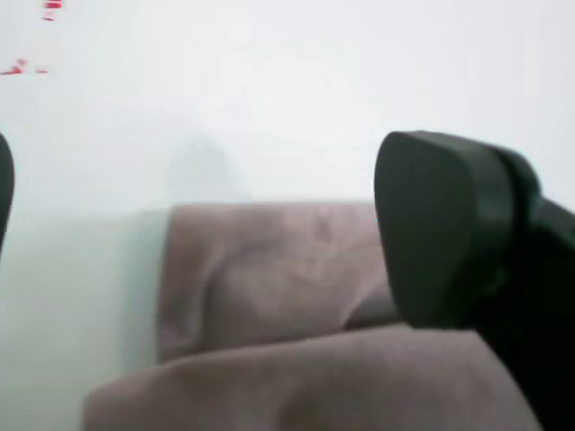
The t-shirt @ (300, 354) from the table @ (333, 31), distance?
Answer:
Around 13.6 cm.
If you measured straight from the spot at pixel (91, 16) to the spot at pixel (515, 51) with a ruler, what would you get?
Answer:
Around 18.7 cm.
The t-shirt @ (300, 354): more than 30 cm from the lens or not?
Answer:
No.
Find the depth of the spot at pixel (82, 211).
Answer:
Around 17.6 cm.
